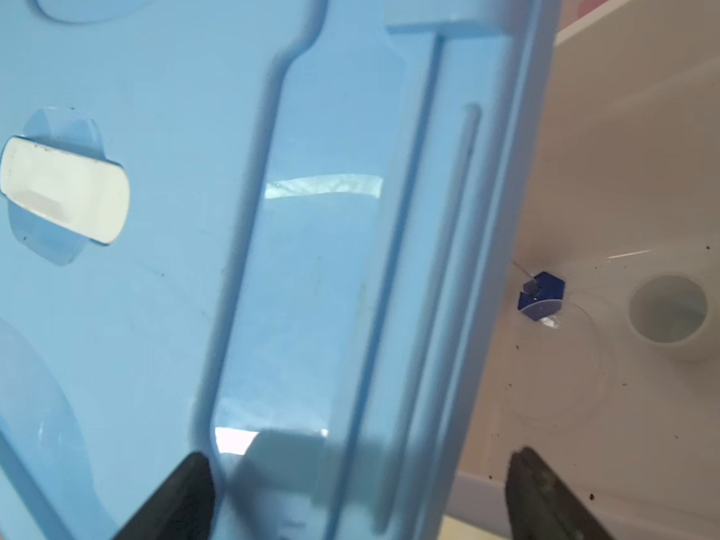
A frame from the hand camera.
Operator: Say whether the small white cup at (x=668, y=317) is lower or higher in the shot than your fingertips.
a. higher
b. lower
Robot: a.
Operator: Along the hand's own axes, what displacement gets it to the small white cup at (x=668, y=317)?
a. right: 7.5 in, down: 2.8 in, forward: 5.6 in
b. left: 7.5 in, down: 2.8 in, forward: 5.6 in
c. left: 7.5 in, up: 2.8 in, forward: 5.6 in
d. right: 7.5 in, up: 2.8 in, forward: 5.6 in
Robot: a.
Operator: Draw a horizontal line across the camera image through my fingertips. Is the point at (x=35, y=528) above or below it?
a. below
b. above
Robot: a.
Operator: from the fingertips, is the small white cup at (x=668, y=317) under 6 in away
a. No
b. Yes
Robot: a.
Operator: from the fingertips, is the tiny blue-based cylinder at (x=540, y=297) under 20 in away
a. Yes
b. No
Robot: a.
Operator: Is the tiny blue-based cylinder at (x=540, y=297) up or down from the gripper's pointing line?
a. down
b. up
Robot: a.
